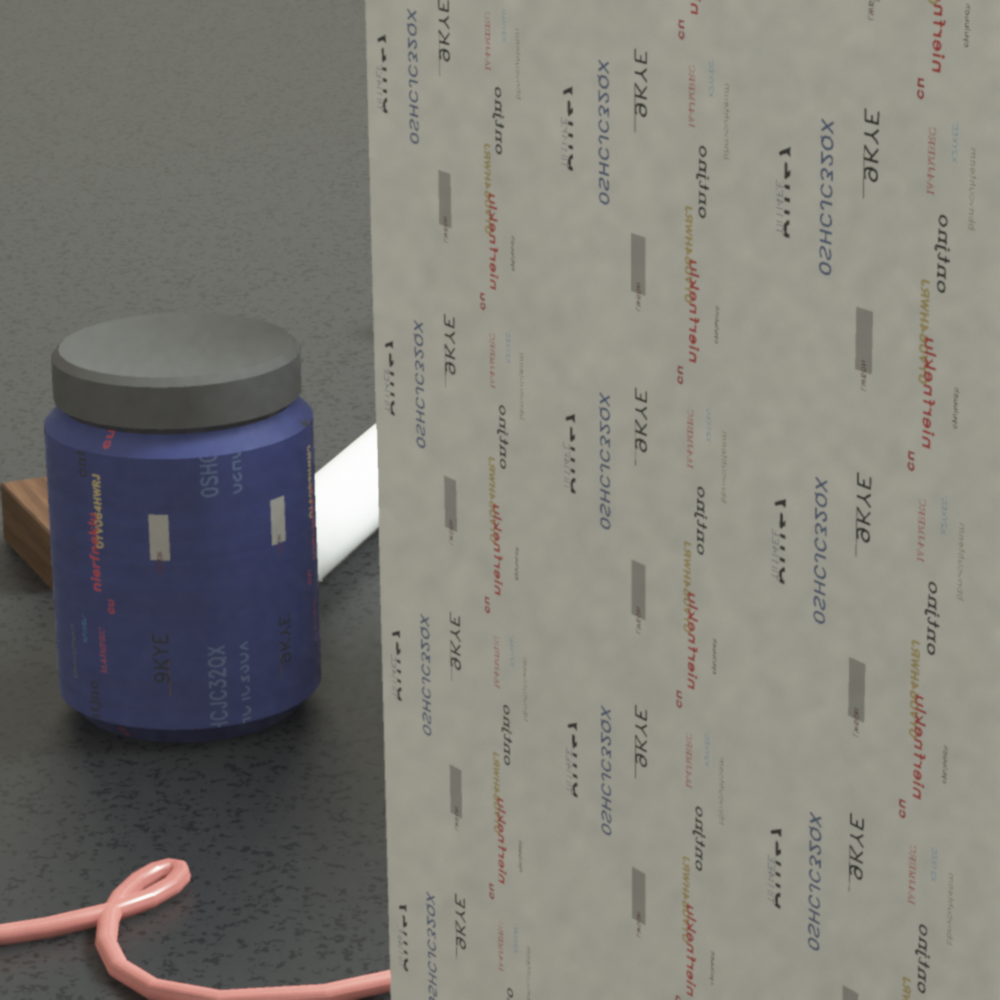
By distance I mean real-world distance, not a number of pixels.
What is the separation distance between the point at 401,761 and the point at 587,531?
0.09 metres

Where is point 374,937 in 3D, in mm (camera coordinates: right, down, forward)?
(-29, 100, 800)

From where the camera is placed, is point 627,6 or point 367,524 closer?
point 627,6

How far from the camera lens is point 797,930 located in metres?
0.61

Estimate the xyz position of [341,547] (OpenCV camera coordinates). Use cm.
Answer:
(-4.6, 1.4, 101.8)

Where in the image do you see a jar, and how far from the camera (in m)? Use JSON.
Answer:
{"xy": [183, 526], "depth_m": 0.887}

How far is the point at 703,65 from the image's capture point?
0.58 m

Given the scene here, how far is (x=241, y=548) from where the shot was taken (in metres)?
0.89

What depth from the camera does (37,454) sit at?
1146 mm

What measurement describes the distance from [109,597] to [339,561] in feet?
0.44

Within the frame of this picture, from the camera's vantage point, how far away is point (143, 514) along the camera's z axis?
88.6 cm

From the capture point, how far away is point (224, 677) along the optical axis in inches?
35.51

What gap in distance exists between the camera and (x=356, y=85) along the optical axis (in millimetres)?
1693

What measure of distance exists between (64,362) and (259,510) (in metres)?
0.06

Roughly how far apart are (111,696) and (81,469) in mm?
61

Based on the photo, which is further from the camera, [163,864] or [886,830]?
[163,864]

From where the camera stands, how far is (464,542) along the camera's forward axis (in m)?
0.68

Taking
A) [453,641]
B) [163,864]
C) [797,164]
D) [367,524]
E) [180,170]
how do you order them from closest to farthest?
[797,164] → [453,641] → [163,864] → [367,524] → [180,170]
